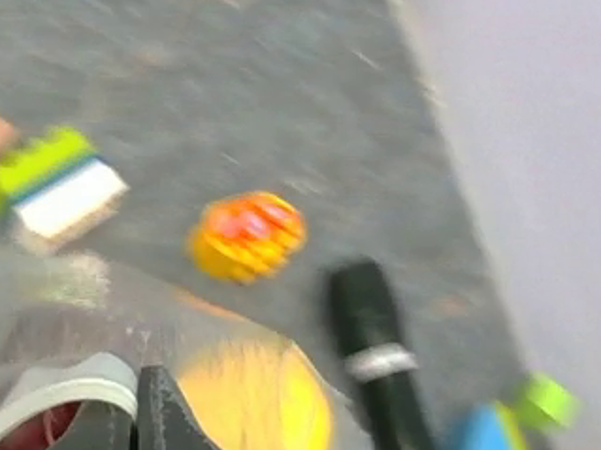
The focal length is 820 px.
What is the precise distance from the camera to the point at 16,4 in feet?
1.788

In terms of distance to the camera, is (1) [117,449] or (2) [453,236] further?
(2) [453,236]

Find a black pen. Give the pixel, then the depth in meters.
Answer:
(377, 371), 0.496 meters

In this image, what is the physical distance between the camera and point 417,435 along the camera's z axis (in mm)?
487

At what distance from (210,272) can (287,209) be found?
0.205 feet

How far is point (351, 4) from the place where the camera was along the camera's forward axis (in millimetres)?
690

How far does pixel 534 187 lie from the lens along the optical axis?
24.68 inches

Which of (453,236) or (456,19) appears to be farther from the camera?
(456,19)

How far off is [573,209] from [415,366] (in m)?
0.155

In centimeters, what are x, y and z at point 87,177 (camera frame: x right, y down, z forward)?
(-12.6, -2.8, 47.0)

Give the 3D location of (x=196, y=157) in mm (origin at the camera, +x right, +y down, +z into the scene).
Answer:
(-71, -46, 553)

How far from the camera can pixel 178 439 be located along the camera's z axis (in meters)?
0.101

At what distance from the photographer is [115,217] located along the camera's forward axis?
1.651 feet

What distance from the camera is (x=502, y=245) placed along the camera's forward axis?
635 millimetres

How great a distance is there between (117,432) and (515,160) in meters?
0.572

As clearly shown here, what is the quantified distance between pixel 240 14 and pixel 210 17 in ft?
0.088

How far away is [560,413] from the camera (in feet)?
1.818

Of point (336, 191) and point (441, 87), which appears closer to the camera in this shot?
point (336, 191)
